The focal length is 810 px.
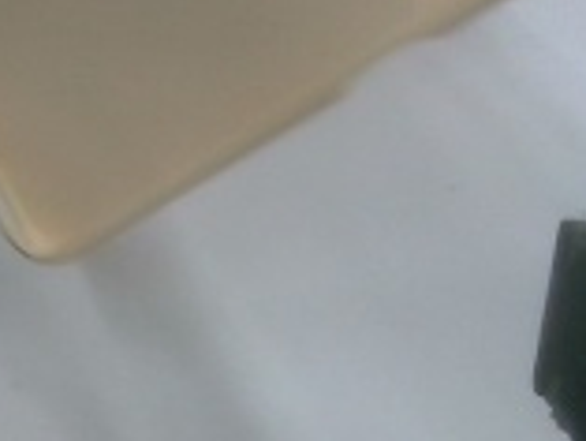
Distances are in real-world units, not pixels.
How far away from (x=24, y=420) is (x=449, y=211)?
143 mm

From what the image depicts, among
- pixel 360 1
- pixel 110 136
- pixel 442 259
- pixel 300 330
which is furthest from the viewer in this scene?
pixel 442 259

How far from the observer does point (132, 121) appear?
0.17m

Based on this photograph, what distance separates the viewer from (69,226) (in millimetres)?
180

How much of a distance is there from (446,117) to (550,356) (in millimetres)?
194

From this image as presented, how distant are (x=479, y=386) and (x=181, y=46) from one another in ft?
0.40

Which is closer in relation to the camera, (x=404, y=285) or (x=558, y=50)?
(x=404, y=285)

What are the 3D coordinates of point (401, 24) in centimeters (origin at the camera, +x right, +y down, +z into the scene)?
(1.8, -3.4, 14.6)

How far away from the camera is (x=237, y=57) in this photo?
160 millimetres

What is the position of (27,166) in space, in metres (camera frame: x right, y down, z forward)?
(-0.062, -0.013, 0.183)

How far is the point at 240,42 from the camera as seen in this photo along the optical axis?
0.16 m

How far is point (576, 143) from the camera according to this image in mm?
292

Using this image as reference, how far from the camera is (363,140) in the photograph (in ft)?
0.91

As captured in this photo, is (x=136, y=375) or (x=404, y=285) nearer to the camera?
(x=136, y=375)

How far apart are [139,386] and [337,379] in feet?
0.17

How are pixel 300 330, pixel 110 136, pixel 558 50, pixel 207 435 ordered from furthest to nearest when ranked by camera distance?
pixel 558 50 > pixel 300 330 > pixel 207 435 > pixel 110 136

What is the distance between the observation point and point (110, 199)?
0.573 feet

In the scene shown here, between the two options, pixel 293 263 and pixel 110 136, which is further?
pixel 293 263

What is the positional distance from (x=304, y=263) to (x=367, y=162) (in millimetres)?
48

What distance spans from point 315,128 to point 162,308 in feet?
0.29

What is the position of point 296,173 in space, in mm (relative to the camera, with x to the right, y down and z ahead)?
(0, -15, 262)

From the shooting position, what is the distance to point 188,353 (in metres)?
0.22

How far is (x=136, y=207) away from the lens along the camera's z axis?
6.77 inches
